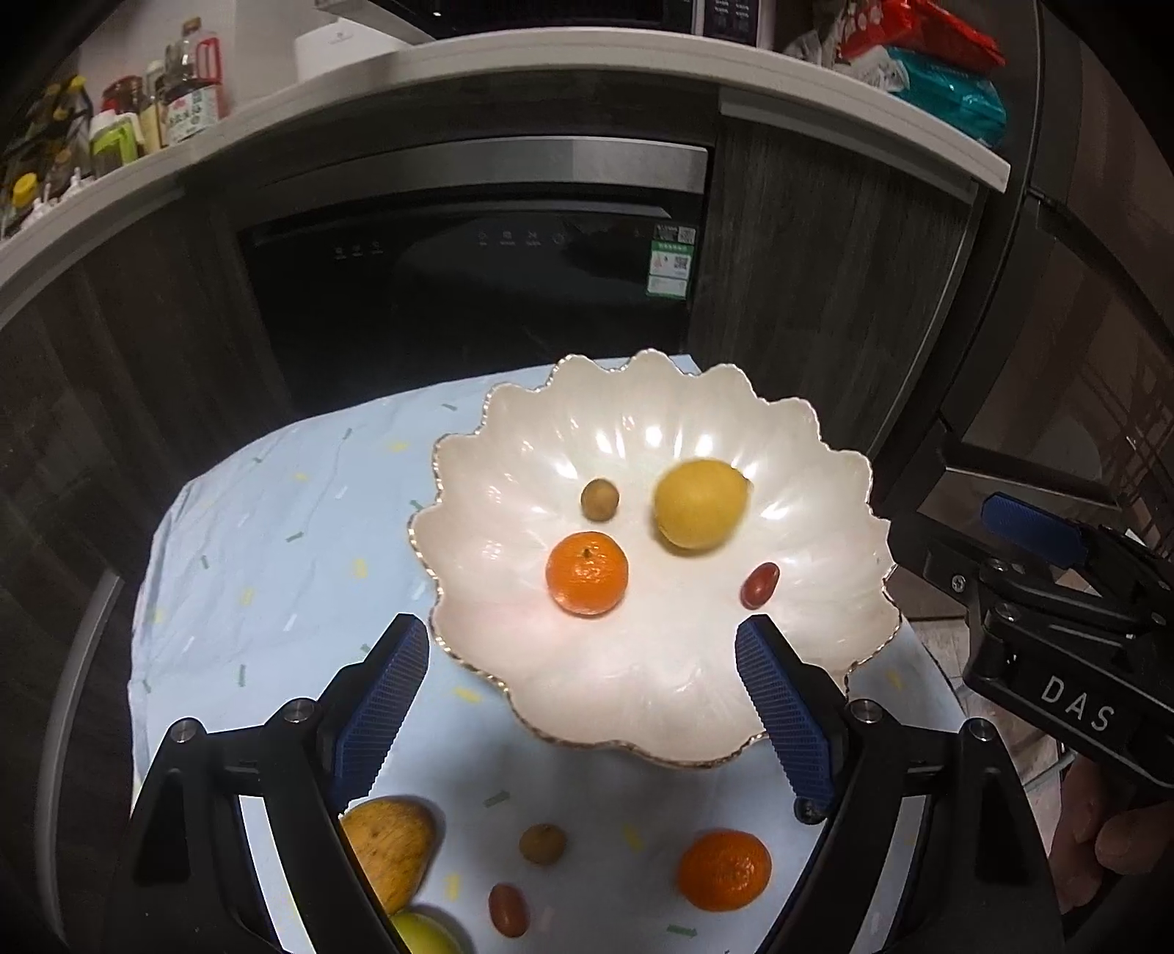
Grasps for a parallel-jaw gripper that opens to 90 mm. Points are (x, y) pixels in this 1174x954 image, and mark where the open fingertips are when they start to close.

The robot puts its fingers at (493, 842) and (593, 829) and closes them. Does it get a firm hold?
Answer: Yes

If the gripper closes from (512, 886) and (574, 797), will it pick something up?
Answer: No

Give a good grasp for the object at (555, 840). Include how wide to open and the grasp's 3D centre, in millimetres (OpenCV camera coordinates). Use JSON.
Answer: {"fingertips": [[503, 826], [583, 858]], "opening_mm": 43, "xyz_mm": [-19, 170, 175]}

